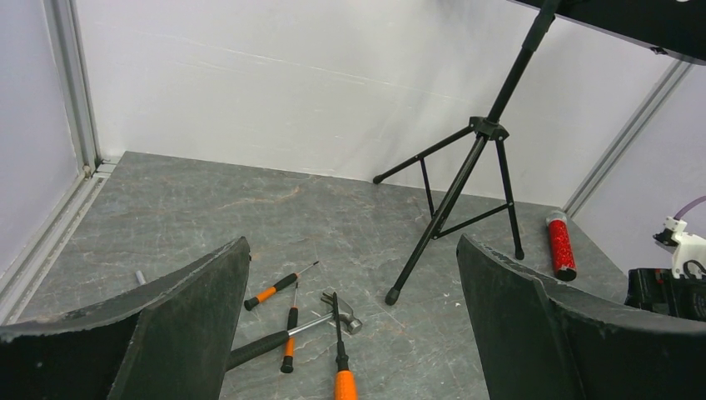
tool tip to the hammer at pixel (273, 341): 0.350 metres
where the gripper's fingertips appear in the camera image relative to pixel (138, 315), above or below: above
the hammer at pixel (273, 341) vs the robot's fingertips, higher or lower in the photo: lower
